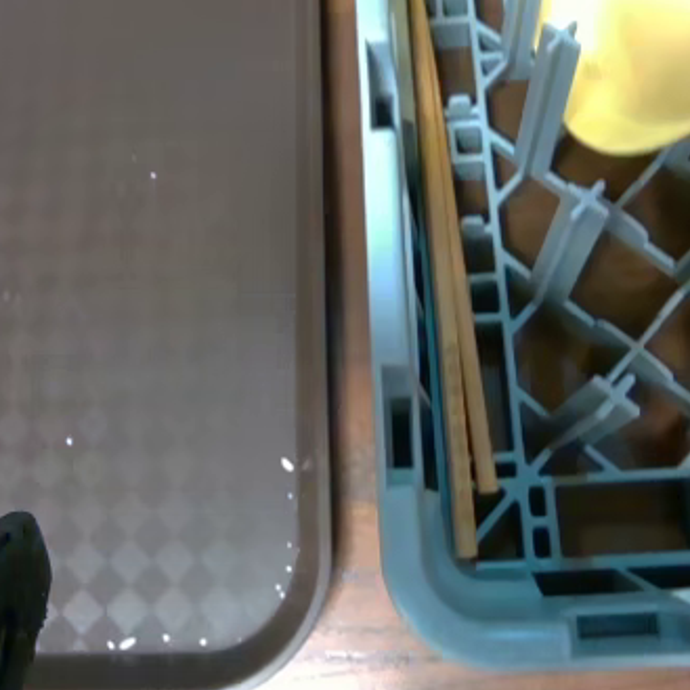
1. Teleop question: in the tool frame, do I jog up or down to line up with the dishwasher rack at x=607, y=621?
down
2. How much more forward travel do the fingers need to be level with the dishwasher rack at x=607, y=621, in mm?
40
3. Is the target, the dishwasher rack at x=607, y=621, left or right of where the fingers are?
right
